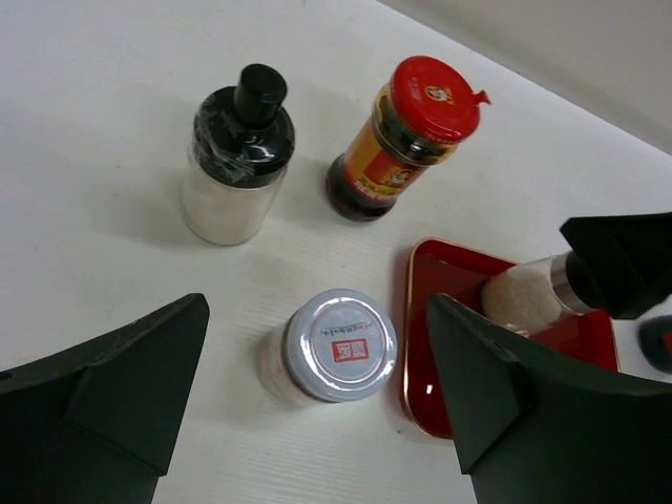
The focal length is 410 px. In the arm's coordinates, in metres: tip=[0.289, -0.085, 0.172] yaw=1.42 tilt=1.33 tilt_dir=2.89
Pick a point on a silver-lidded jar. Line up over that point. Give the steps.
Silver-lidded jar: at (332, 354)
Going straight down, the gripper lands at: (233, 370)
Gap right in the picture ≈ 0.035 m
Gap up in the picture ≈ -0.004 m
Picture right, in the arm's axes = (cos(yaw), sin(yaw)) = (cos(1.42), sin(1.42)) = (0.150, 0.989)
Picture up, in the arm's axes = (-sin(yaw), cos(yaw)) = (-0.989, 0.150)
Move = gap right * picture right + gap up * picture up = 0.035 * (0.150, 0.989) + (-0.004) * (-0.989, 0.150) = (0.009, 0.034) m
Goal = tip + move = (0.289, -0.085) + (0.009, 0.034) = (0.298, -0.051) m
Length of the move = sqrt(0.009^2 + 0.034^2) = 0.035 m
Lined up already (within 0.02 m)? 0.035 >= 0.02, so no
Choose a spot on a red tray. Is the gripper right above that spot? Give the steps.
Red tray: at (442, 267)
Going straight down, the gripper lands at: (233, 370)
Gap right in the picture ≈ 0.183 m
Gap up in the picture ≈ 0.104 m
Picture right, in the arm's axes = (cos(yaw), sin(yaw)) = (cos(1.42), sin(1.42)) = (0.150, 0.989)
Picture up, in the arm's axes = (-sin(yaw), cos(yaw)) = (-0.989, 0.150)
Move = gap right * picture right + gap up * picture up = 0.183 * (0.150, 0.989) + 0.104 * (-0.989, 0.150) = (-0.075, 0.197) m
Goal = tip + move = (0.289, -0.085) + (-0.075, 0.197) = (0.214, 0.112) m
Length of the move = sqrt((-0.075)^2 + 0.197^2) = 0.211 m
Lined up (within 0.02 m)? 0.211 >= 0.02, so no
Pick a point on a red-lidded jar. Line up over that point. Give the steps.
Red-lidded jar: at (425, 110)
Going straight down, the gripper lands at: (233, 370)
Gap right in the picture ≈ 0.079 m
Gap up in the picture ≈ 0.140 m
Picture right, in the arm's axes = (cos(yaw), sin(yaw)) = (cos(1.42), sin(1.42)) = (0.150, 0.989)
Picture up, in the arm's axes = (-sin(yaw), cos(yaw)) = (-0.989, 0.150)
Move = gap right * picture right + gap up * picture up = 0.079 * (0.150, 0.989) + 0.140 * (-0.989, 0.150) = (-0.127, 0.099) m
Goal = tip + move = (0.289, -0.085) + (-0.127, 0.099) = (0.162, 0.014) m
Length of the move = sqrt((-0.127)^2 + 0.099^2) = 0.161 m
Lined up already (within 0.02 m)? 0.161 >= 0.02, so no
